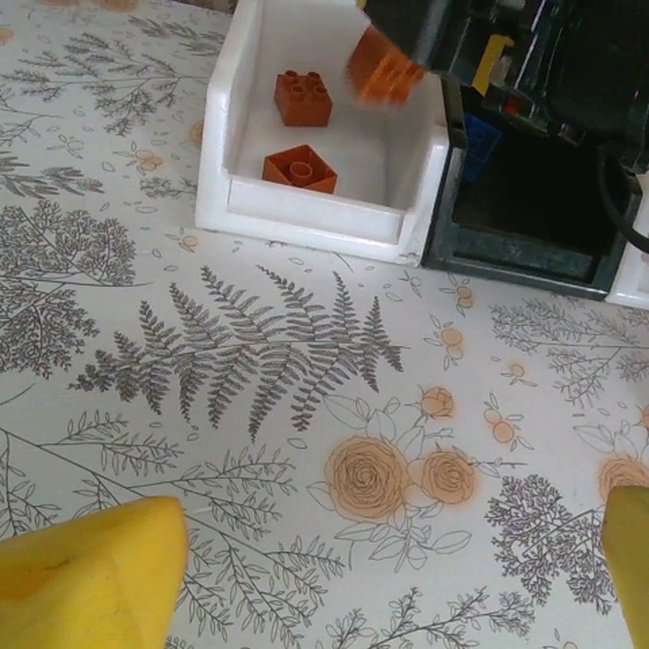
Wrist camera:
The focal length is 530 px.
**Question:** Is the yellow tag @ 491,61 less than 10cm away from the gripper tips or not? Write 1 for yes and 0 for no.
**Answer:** 0

